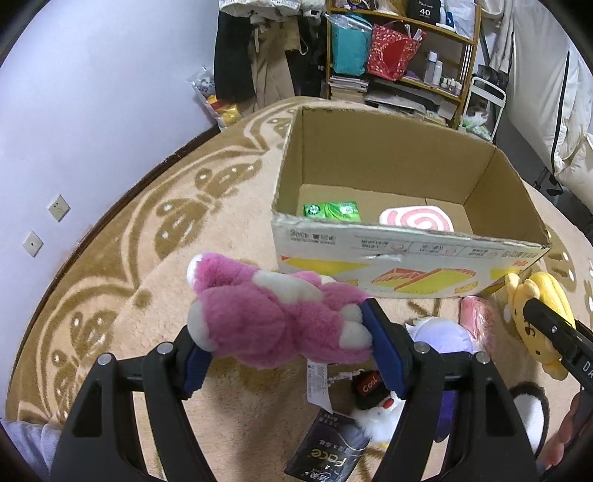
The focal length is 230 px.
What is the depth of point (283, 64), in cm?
84.4
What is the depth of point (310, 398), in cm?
14.9
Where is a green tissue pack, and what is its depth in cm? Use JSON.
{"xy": [343, 211], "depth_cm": 21.1}
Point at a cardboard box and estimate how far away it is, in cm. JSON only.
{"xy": [375, 159], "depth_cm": 23.1}
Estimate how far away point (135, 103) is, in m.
0.68
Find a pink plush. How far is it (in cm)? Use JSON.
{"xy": [250, 313], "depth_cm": 7.9}
